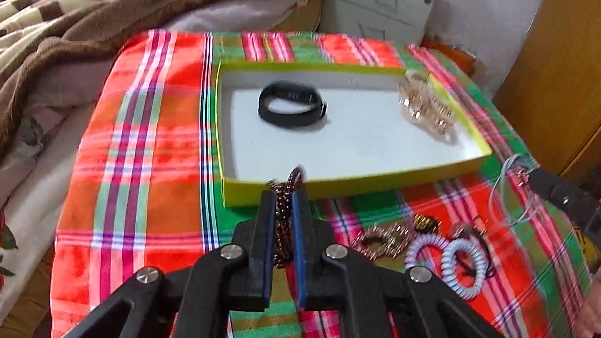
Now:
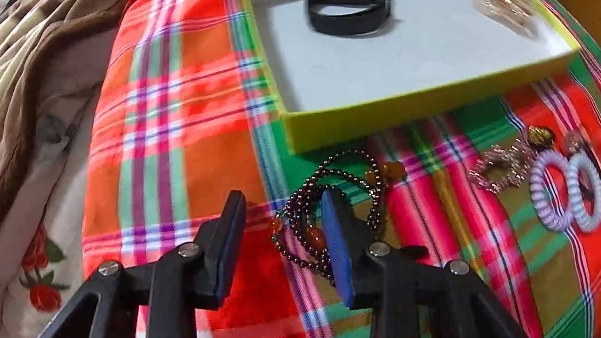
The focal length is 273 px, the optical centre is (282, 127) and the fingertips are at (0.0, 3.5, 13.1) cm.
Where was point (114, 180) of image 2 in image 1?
[93, 194]
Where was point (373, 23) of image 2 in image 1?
[308, 121]
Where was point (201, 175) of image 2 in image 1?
[159, 207]
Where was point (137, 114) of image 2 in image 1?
[118, 150]
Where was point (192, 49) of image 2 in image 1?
[168, 110]
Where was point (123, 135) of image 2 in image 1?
[105, 163]
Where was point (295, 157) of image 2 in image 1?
[226, 209]
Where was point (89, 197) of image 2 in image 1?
[69, 201]
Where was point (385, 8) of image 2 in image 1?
[321, 111]
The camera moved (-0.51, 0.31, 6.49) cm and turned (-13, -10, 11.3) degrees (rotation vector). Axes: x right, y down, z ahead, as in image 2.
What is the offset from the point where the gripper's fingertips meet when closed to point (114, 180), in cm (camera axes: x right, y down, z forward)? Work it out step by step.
Match in image 1: (93, 194)
Lens distortion: too large to triangulate
Depth ≈ 14.0 cm
Right of the camera ≈ -10.2 cm
Down from the camera ≈ 3.2 cm
Offset = (right, down, depth) − fingertips = (-10.2, 3.2, 14.0) − (0.0, 3.5, 13.1) = (-10.2, -0.3, 0.9) cm
Between the fingers? no
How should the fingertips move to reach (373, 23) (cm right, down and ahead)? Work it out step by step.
Match in image 1: (308, 121)
Lens distortion: too large to triangulate
Depth ≈ 17.6 cm
Right of the camera ≈ 6.5 cm
Down from the camera ≈ -7.4 cm
Offset = (right, down, depth) − fingertips = (6.5, -7.4, 17.6) − (0.0, 3.5, 13.1) = (6.5, -10.9, 4.5) cm
Between the fingers? no
